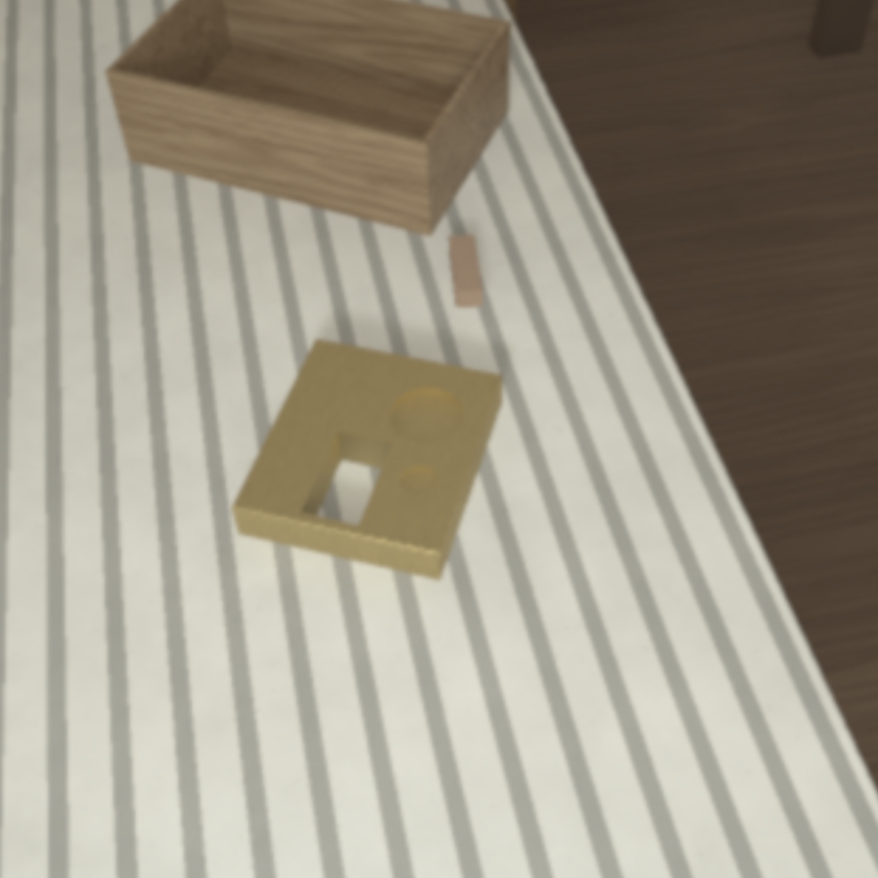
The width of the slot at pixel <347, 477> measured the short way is 3.7 centimeters.
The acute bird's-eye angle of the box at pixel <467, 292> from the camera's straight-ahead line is 2 deg.
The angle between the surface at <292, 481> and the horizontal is 0 deg.
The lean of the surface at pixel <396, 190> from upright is 0 deg.
